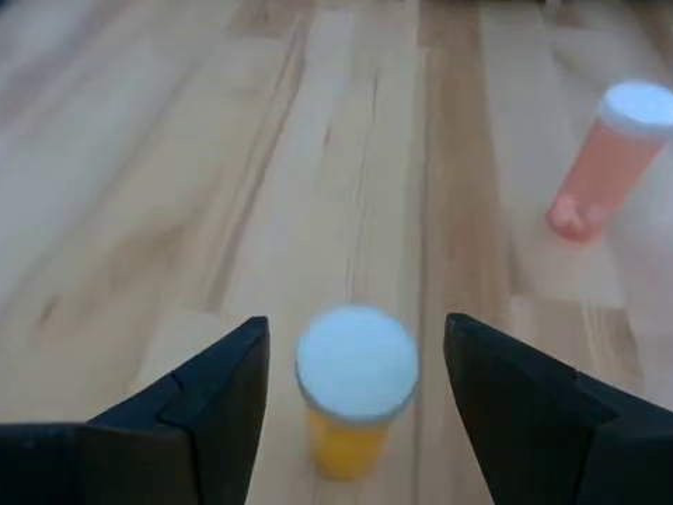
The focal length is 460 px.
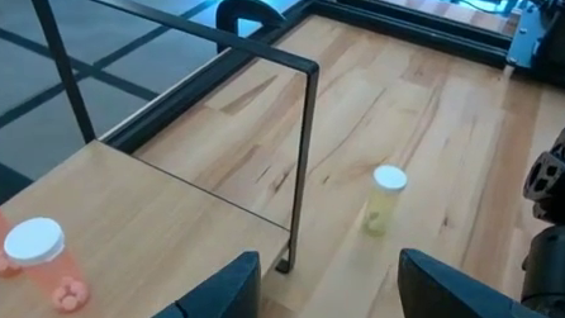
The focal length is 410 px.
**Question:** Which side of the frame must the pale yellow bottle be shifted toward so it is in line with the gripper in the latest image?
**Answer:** Left.

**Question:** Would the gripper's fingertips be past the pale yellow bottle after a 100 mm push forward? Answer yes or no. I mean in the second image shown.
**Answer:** No.

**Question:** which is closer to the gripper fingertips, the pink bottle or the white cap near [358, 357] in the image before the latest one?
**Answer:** The white cap.

